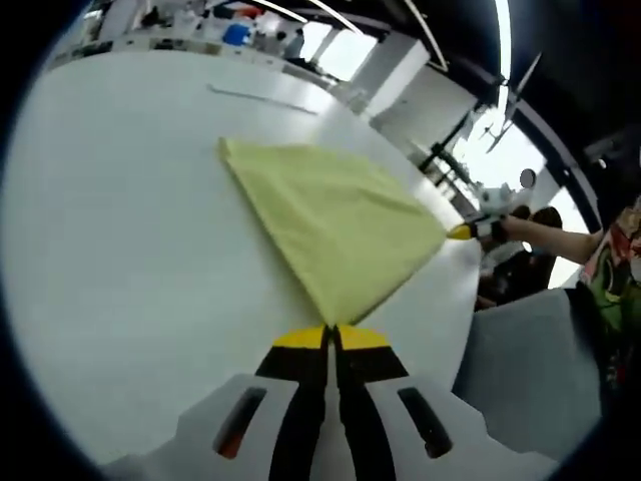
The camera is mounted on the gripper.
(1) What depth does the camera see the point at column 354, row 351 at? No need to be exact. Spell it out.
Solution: eight centimetres
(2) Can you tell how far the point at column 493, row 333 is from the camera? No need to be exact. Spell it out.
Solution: twenty-one centimetres
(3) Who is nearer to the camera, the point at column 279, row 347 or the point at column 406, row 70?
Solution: the point at column 279, row 347
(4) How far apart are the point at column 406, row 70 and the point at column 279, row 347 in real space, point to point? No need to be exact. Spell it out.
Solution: four hundred ninety centimetres
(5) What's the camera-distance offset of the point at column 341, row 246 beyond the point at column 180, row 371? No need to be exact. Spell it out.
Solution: twelve centimetres
